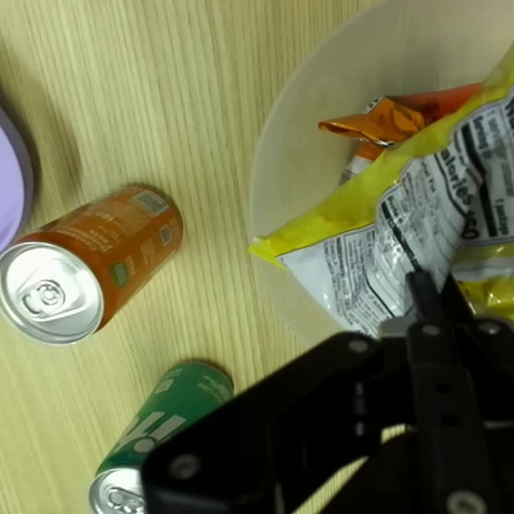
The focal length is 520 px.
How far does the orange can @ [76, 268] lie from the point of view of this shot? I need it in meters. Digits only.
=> 0.245
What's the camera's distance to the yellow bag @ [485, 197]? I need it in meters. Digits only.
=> 0.155
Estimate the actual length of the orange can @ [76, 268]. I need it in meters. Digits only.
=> 0.111
